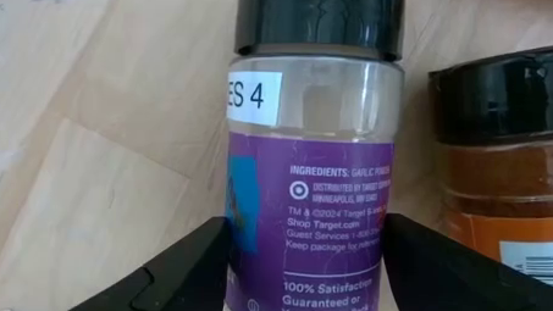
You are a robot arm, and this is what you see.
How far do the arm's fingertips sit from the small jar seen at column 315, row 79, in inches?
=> 1.8
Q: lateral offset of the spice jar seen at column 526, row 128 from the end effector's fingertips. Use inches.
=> right by 2.0
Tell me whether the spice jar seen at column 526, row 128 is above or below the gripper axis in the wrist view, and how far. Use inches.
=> up by 1.2
